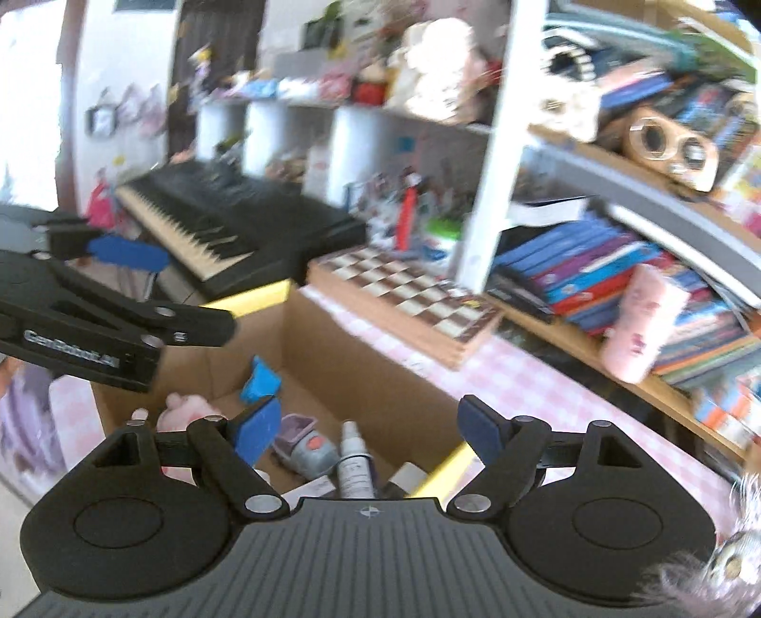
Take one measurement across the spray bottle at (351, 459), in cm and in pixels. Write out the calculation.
Real span ≈ 2.8 cm
Edge pixels: (338, 461), (371, 458)
Apparent span = sqrt((371 - 338)^2 + (461 - 458)^2) = 33 px
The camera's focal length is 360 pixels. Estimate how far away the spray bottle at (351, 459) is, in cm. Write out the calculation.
Distance from the camera = focal length * real span / apparent span = 360 * 2.8 / 33 = 30.5 cm
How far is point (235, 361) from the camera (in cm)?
34.1
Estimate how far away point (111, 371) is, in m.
0.091
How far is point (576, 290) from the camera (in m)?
0.510
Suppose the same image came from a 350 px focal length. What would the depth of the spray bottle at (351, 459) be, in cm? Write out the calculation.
Distance from the camera = focal length * real span / apparent span = 350 * 2.8 / 33 = 29.7 cm
